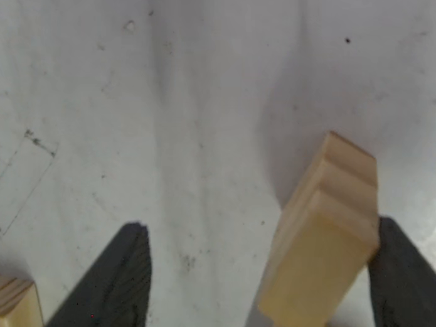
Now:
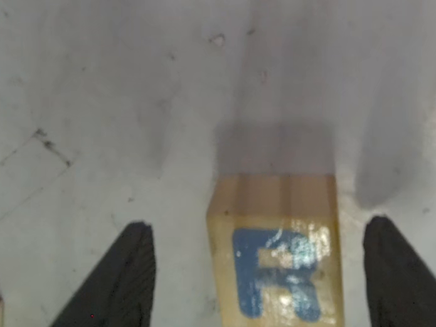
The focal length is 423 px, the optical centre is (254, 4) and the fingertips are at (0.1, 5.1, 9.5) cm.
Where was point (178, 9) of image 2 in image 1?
[96, 7]
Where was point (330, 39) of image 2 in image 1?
[209, 4]
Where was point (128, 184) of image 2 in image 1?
[98, 163]
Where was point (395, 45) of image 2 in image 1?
out of view
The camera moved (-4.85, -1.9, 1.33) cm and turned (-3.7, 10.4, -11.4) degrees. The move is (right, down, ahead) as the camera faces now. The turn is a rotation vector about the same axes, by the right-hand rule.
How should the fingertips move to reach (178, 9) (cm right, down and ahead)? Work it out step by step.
In image 1: (96, 7)
Lens distortion: small
Without the rotation = (96, 7) rotated by (3.7, -10.4, 11.4) degrees = (6, -64)
Disparity in x = 6 - 178 = -172 px
Pixels from centre = 6 - 254 = -248 px
Depth = (focal length × move right - pixels from centre × move ahead) / disparity = (423 × (-4.85) - (-248) × 1.33) / (-172) = (-2051.55 - (-329.84)) / (-172) = -1721.71 / (-172) = 10.0 cm
Right of the camera = (x - centre x) × depth / focal length = (178 - 254) × 10.0 / 423 = -1.8 cm
Down from the camera = (y - centre y) × depth / focal length = (9 - 4) × 10.0 / 423 = 0.1 cm
Offset = (right, down, depth) - fingertips = (-1.8, 0.1, 10.0) - (0.1, 5.1, 9.5) = (-1.9, -5.0, 0.5) cm
Between the fingers? no
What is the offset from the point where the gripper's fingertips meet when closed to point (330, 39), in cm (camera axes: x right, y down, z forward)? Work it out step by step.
In image 1: (209, 4)
Lens distortion: small
Without the rotation = (209, 4) rotated by (3.7, -10.4, 11.4) degrees = (133, -41)
Disparity in x = 133 - 330 = -197 px
Pixels from centre = 133 - 254 = -121 px
Depth = (focal length × move right - pixels from centre × move ahead) / disparity = (423 × (-4.85) - (-121) × 1.33) / (-197) = (-2051.55 - (-160.93)) / (-197) = -1890.62 / (-197) = 9.6 cm
Right of the camera = (x - centre x) × depth / focal length = (330 - 254) × 9.6 / 423 = 1.7 cm
Down from the camera = (y - centre y) × depth / focal length = (39 - 4) × 9.6 / 423 = 0.8 cm
Offset = (right, down, depth) - fingertips = (1.7, 0.8, 9.6) - (0.1, 5.1, 9.5) = (1.6, -4.3, 0.1) cm
Between the fingers? no
